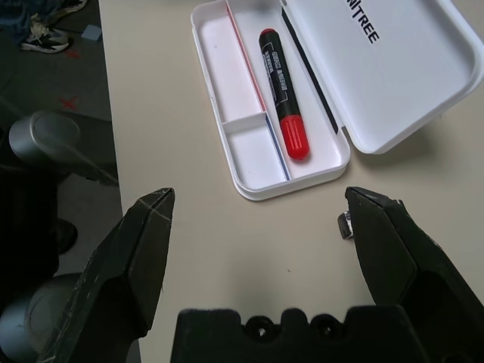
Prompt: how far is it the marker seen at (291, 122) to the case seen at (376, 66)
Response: 7 centimeters

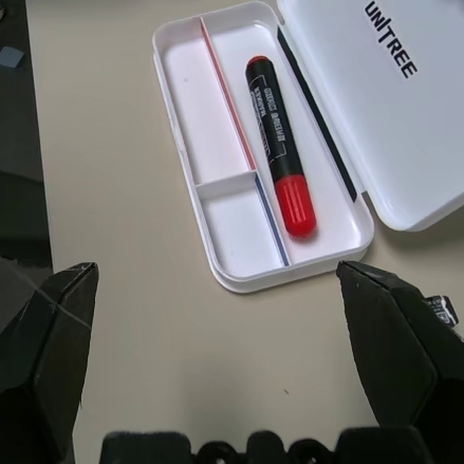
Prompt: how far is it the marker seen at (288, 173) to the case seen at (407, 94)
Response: 7 centimeters

